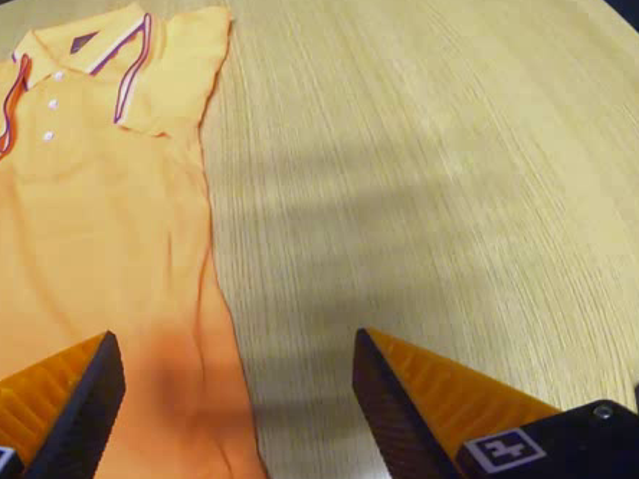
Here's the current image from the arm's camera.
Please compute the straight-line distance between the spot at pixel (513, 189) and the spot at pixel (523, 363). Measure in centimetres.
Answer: 13.5 cm
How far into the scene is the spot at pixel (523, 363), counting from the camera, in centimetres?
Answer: 25.6 cm
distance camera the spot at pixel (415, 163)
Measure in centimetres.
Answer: 32.2 cm
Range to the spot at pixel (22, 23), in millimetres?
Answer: 453 mm
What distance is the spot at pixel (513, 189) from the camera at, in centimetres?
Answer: 30.7 cm
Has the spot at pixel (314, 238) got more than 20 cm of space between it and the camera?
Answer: Yes
